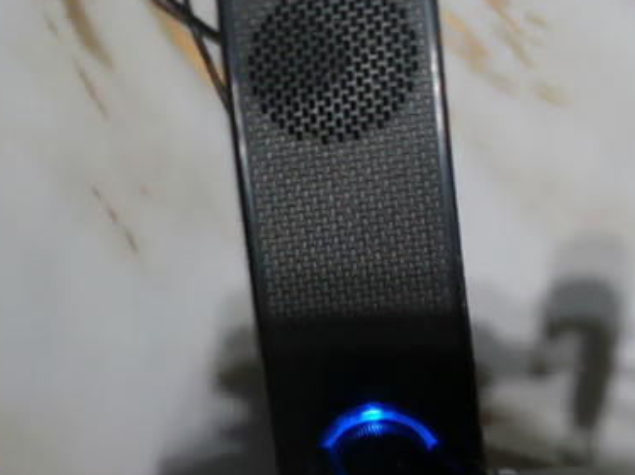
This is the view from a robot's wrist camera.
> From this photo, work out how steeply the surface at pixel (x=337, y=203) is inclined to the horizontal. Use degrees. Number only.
3
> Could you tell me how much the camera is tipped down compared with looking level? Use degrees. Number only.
89
